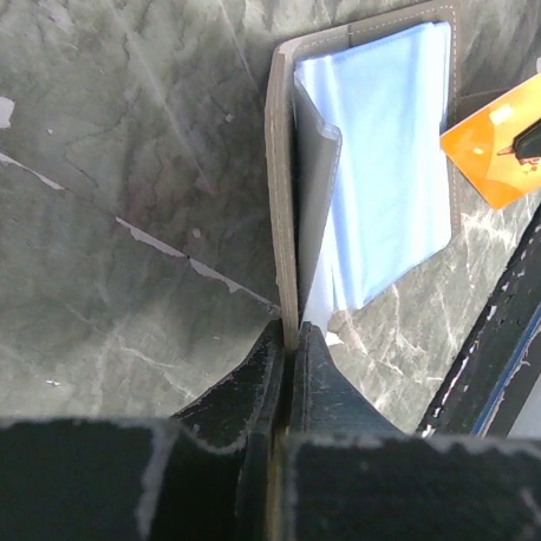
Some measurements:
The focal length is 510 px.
Is the pixel column number of the orange card @ column 506, row 176 higher than that of the image's centre column? Return JSON.
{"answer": "yes"}

Sideways bump of the orange card @ column 506, row 176 with the gripper: leading edge is right or left, camera view? Return JSON.
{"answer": "right"}

If the photo were flipped vertically, which side would the taupe-grey card holder @ column 359, row 32 be on, right or left? Return JSON.
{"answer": "right"}

